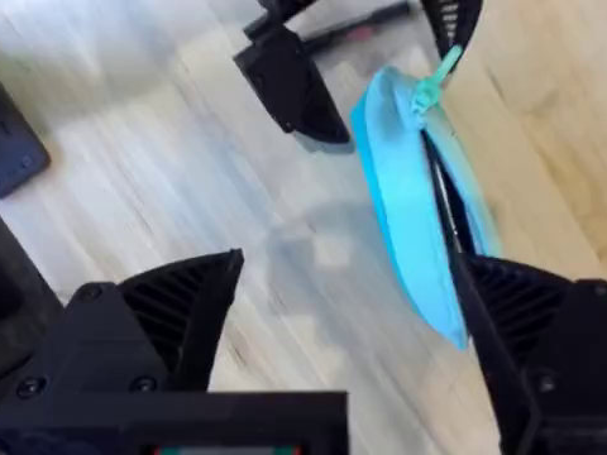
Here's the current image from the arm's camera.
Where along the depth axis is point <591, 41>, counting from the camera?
Around 39.0 cm.
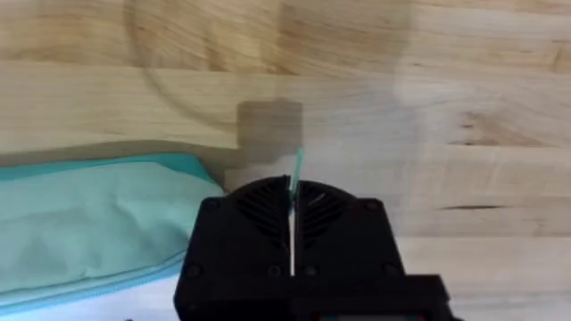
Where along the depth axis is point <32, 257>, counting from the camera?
Around 17.0 cm.
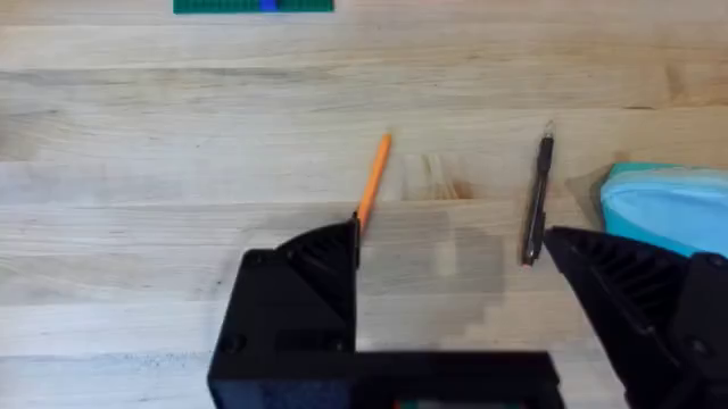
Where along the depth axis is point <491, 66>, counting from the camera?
Around 43.3 cm.
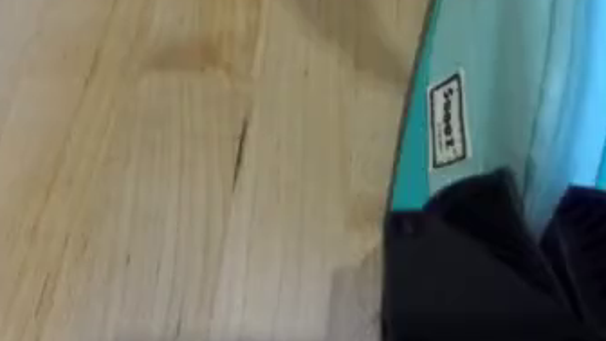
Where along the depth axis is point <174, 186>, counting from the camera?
Around 26.3 cm.
